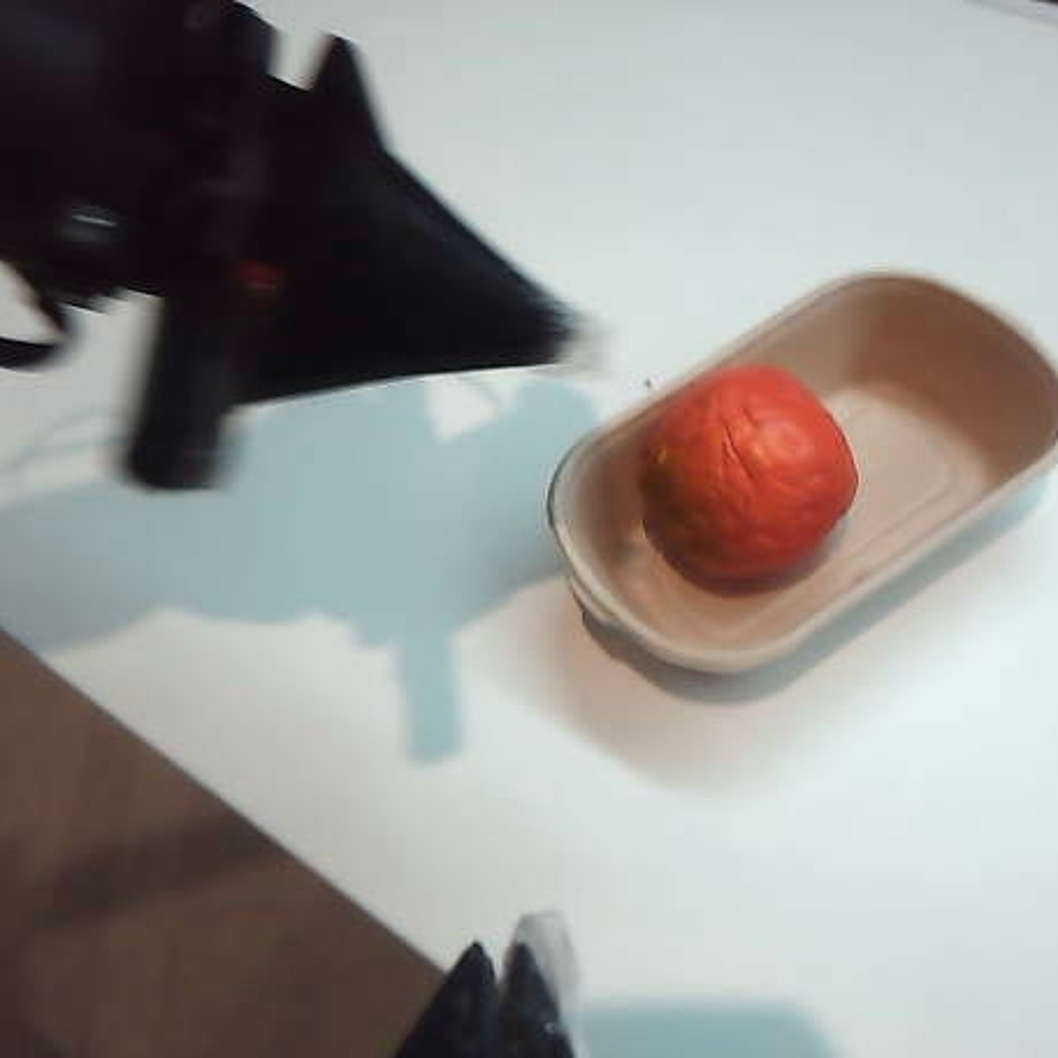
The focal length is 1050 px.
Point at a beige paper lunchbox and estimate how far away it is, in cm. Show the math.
Position in the image: (954, 411)
Edge pixels: (588, 611), (1013, 328)
Span in pixels = sqrt((1013 - 588)**2 + (611 - 328)**2) = 511 px
Actual span ~ 19.1 cm
Distance = focal length * actual span / span in pixels = 1050 * 19.1 / 511 = 39.2 cm
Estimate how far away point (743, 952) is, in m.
0.335
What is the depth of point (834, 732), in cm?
36.9
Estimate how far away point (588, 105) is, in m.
0.558
